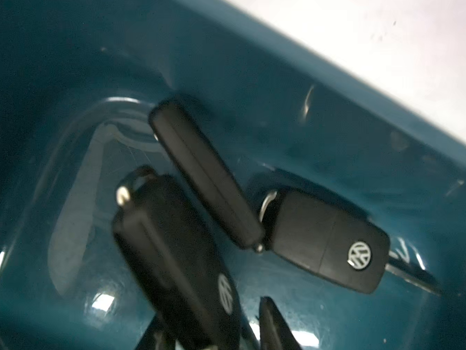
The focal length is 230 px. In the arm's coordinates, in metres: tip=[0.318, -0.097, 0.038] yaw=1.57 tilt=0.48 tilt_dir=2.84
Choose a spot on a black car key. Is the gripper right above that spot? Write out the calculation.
Black car key: at (333, 244)
Where the gripper would land: (207, 283)
Offset right in the image ≈ 0.054 m
Offset up in the image ≈ 0.021 m
Image right, in the arm's axes = (cos(yaw), sin(yaw)) = (cos(1.57), sin(1.57)) = (0.001, 1.000)
Image up, in the arm's axes = (-sin(yaw), cos(yaw)) = (-1.000, 0.001)
Move = offset right × image right + offset up × image up = 0.054 × (0.001, 1.000) + 0.021 × (-1.000, 0.001) = (-0.021, 0.054) m
New position = tip + move = (0.318, -0.097) + (-0.021, 0.054) = (0.297, -0.043) m
Distance to move = √((-0.021)² + 0.054²) = 0.058 m
Lined up (within 0.02 m)? 0.058 ≥ 0.02, so no
